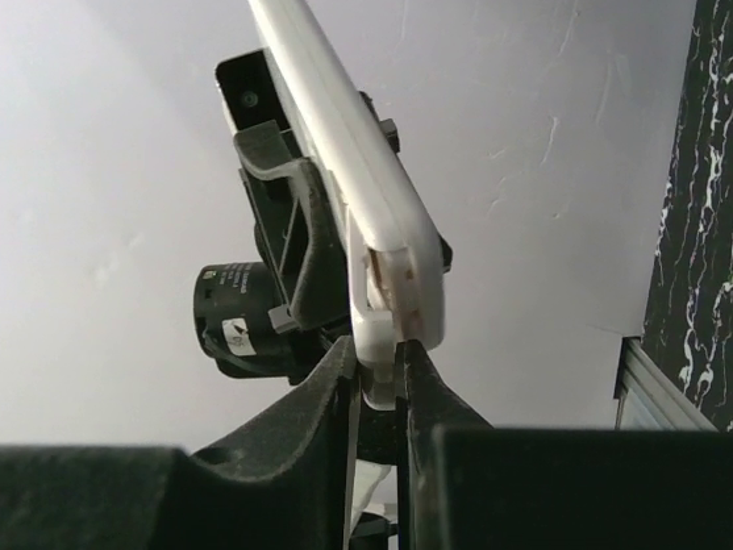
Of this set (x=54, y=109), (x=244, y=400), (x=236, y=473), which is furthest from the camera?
(x=244, y=400)

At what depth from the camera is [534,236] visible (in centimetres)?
72.3

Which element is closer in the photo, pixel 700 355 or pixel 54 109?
pixel 700 355

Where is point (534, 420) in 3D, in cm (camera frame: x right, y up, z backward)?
(24.5, -21.1, -80.8)

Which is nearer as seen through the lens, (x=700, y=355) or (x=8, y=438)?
(x=700, y=355)

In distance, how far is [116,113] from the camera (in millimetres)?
704

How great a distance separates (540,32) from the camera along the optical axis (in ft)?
2.124

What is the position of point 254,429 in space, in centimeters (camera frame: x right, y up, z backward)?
(-1.7, -2.3, -8.6)

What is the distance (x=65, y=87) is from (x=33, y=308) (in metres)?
0.295

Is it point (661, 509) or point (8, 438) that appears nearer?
point (661, 509)

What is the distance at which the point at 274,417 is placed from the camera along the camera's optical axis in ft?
0.300

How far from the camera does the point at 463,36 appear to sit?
0.654 m

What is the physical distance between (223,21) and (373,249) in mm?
633

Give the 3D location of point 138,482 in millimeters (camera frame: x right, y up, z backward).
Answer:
(-15, -14, -39)

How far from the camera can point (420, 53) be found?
2.174 feet

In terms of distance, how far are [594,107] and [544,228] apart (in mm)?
157

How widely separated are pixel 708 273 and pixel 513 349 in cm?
27.5

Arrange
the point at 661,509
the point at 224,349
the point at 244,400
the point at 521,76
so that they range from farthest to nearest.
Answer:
the point at 244,400, the point at 521,76, the point at 224,349, the point at 661,509

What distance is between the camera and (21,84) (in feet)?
2.298

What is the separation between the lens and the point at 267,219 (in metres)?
0.252

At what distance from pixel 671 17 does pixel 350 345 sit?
680 mm

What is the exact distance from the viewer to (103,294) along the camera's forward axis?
0.777 metres

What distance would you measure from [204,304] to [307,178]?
170 mm
